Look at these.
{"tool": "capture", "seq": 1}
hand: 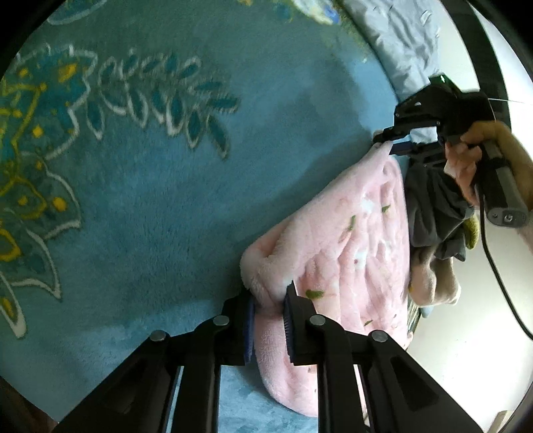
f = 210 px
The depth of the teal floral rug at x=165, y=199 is 9.5 centimetres.
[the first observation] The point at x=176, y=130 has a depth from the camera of 9.3 centimetres.
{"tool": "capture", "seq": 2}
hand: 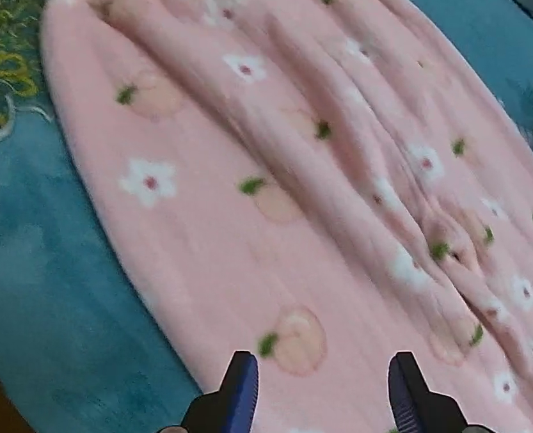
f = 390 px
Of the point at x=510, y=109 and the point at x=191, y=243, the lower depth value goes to the point at x=191, y=243.
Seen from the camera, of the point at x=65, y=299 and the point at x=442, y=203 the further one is the point at x=442, y=203.
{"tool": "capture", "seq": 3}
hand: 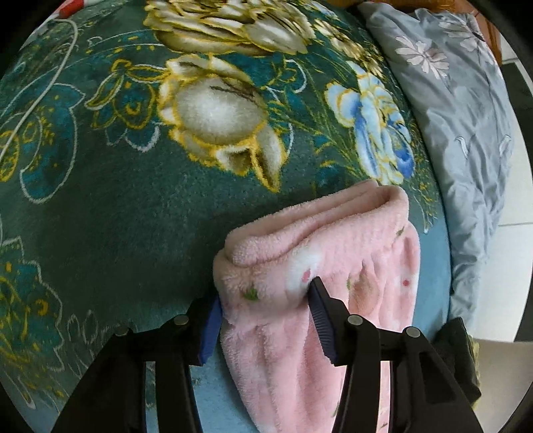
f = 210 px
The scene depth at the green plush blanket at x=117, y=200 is 9.3 centimetres.
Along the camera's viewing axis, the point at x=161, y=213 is 10.5 centimetres out.
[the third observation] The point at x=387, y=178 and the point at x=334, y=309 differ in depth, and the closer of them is the point at x=334, y=309.
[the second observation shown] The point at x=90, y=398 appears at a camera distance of 20.4 centimetres.
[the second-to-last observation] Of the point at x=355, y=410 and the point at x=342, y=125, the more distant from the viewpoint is the point at x=342, y=125.
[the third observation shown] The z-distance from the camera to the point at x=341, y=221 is 12.5 centimetres.
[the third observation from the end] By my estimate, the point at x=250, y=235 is 13.0 centimetres from the camera.
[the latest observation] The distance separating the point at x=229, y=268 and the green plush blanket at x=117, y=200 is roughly 7.6 centimetres.
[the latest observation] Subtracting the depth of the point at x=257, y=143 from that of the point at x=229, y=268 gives -3.3 centimetres.
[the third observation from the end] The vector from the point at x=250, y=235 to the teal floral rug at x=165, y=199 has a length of 5.7 centimetres.
